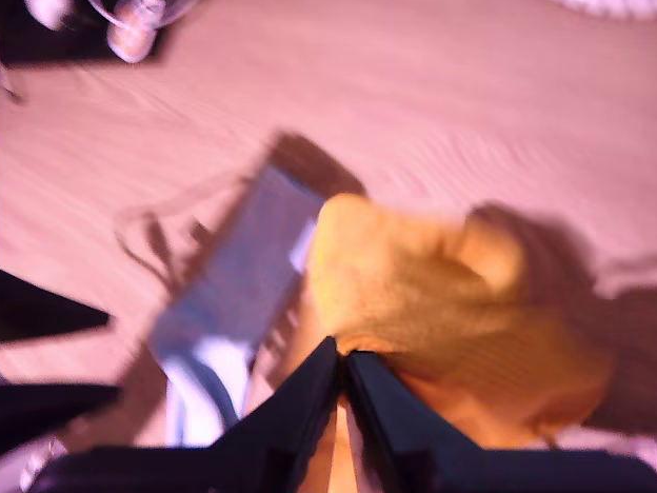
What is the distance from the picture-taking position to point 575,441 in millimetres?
214

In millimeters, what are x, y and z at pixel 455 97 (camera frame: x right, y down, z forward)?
(73, -86, 275)

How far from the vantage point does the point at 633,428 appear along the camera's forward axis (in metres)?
0.20

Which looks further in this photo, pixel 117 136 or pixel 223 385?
pixel 117 136

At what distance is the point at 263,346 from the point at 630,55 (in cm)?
25.8

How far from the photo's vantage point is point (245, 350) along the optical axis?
0.31 meters

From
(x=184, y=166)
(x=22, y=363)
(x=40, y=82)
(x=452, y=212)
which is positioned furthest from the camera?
(x=40, y=82)

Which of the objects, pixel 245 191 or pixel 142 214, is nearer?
pixel 245 191

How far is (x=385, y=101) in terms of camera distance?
29.7 centimetres

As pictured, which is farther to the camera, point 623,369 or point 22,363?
point 22,363

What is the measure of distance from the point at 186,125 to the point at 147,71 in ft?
0.26

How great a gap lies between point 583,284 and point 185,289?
0.835ft

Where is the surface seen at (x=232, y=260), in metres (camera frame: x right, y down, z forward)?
(-0.066, 0.010, 0.326)

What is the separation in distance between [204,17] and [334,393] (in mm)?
373

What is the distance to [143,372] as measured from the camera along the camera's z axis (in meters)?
0.35

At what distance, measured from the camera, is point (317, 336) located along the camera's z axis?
287mm

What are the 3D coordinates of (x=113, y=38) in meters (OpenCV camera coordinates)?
(-0.190, -0.184, 0.427)

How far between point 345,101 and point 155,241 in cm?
18.1

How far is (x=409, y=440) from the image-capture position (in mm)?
79

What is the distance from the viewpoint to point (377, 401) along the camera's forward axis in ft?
0.30

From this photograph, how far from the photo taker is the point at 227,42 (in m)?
0.38

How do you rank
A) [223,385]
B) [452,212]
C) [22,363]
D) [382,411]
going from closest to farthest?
[382,411], [452,212], [223,385], [22,363]

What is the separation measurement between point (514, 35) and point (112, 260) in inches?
13.09
